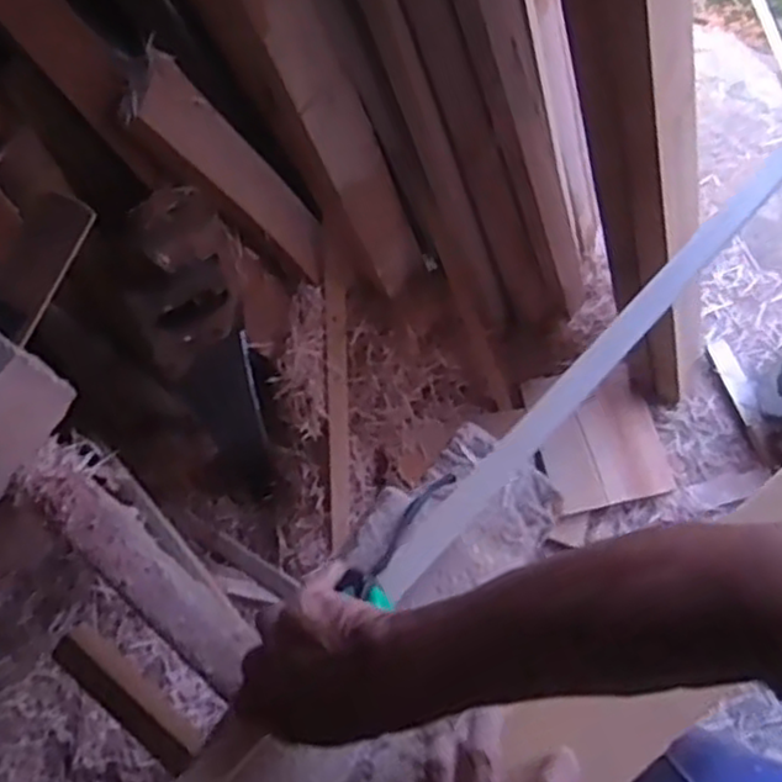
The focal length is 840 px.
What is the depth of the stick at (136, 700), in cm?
78.7
